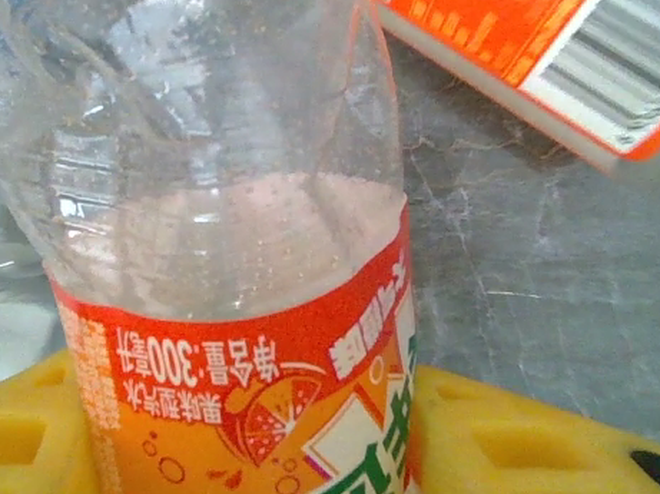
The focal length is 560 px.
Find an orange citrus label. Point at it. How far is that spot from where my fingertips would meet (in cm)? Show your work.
Where the fingertips would meet: pixel (268, 387), depth ≈ 9.3 cm
Orange citrus label: pixel (271, 418), depth ≈ 6.1 cm
Ahead = object depth - fingertip depth = 6.1 - 9.3 = -3.2 cm
Right of the fingertips ≈ 0.0 cm
Down from the fingertips ≈ -0.9 cm
Total distance = √(ahead² + right² + down²) = √((-3.2)² + 0.0² + (-0.9)²) = 3.3 cm
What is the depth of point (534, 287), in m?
0.156
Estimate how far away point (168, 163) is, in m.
0.070
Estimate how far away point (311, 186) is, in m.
0.070
